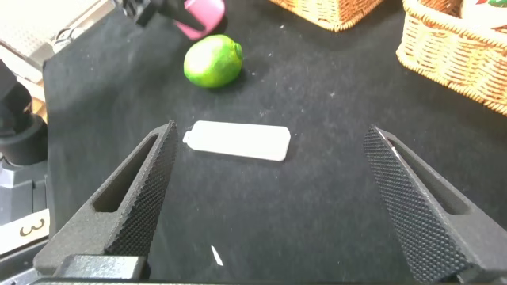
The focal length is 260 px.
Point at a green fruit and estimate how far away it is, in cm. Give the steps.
Location: (214, 58)
Edge pixels: (184, 61), (242, 61)
Size in the image = 242 − 184 = 58 px
Real size ≈ 7.5 cm
Distance from the camera = focal length × real size / size in the image = 260 × 7.5 / 58 = 33.6 cm
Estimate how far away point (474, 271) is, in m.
0.063
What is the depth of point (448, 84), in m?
0.244
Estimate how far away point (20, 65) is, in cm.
220.5
